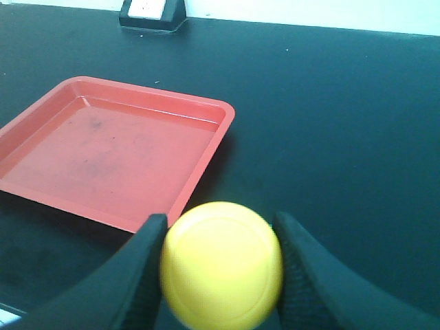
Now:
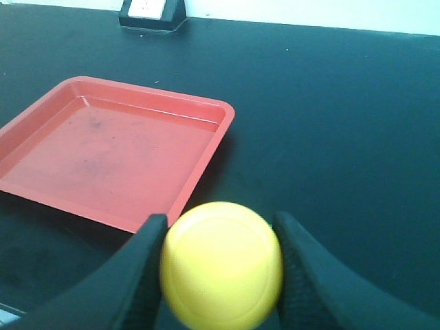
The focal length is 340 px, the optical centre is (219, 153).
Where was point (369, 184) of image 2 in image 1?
[369, 184]
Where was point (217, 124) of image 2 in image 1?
[217, 124]
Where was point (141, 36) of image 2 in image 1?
[141, 36]
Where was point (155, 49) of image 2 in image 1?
[155, 49]
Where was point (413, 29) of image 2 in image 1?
[413, 30]
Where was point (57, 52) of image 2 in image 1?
[57, 52]
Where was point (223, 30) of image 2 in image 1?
[223, 30]
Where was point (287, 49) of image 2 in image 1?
[287, 50]
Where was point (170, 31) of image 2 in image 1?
[170, 31]
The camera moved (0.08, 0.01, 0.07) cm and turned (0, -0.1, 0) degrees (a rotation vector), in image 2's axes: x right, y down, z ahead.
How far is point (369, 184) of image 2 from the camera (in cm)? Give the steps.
Same point in image 1: (369, 184)
Lens distortion: small
With the camera's turn undone = (369, 184) rotated by (0, 0.1, 0) degrees = (370, 184)
Parallax in x = 370 − 369 = 1 px, too small to triangulate
Estimated depth ≈ 44.8 cm
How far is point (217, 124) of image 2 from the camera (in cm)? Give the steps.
Same point in image 1: (217, 124)
Lens distortion: small
With the camera's turn undone = (217, 124) rotated by (0, 0.1, 0) degrees = (218, 124)
Parallax in x = 218 − 217 = 1 px, too small to triangulate
Estimated depth ≈ 54.9 cm
